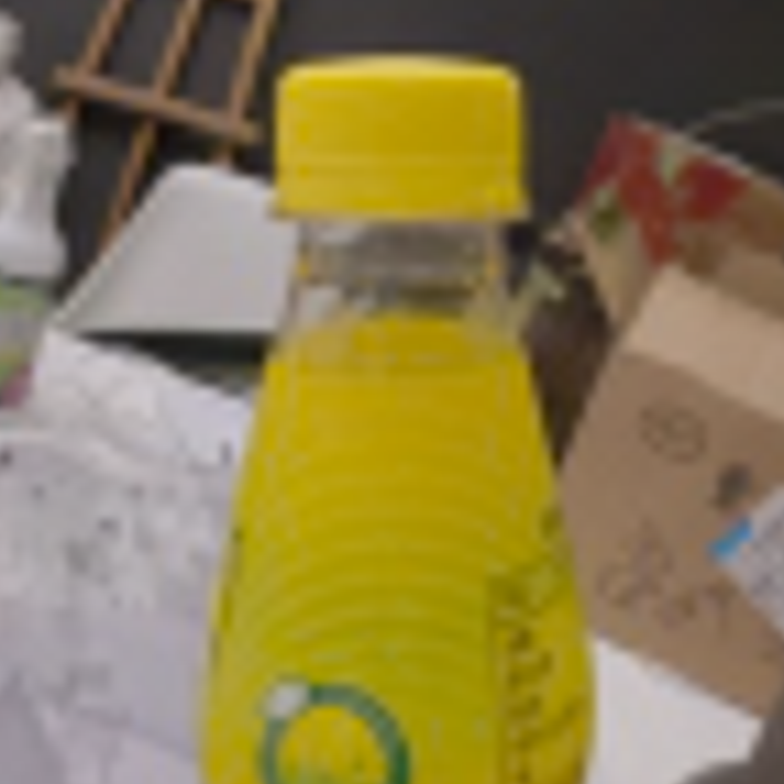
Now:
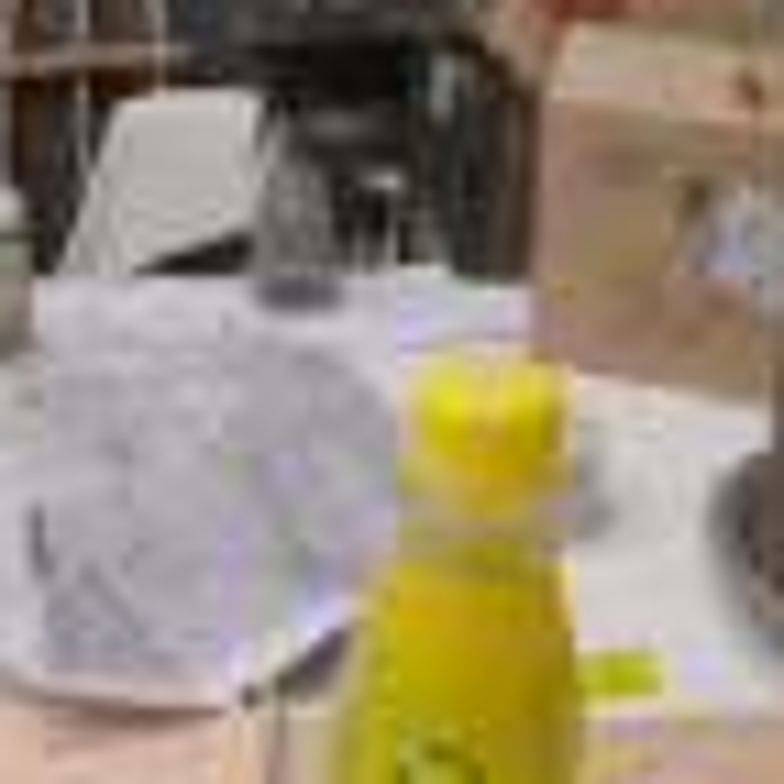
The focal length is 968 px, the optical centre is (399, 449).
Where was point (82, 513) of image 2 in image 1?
[26, 618]
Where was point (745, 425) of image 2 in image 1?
[714, 726]
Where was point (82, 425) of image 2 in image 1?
[50, 513]
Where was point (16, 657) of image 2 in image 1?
out of view
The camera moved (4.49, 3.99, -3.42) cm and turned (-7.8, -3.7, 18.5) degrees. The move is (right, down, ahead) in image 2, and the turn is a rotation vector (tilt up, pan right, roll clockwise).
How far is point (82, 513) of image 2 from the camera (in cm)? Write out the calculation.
In image 1: (26, 618)
Lens distortion: too large to triangulate
Estimated depth ≈ 55.2 cm
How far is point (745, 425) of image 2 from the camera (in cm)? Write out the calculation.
In image 1: (714, 726)
Lens distortion: too large to triangulate
Estimated depth ≈ 71.9 cm
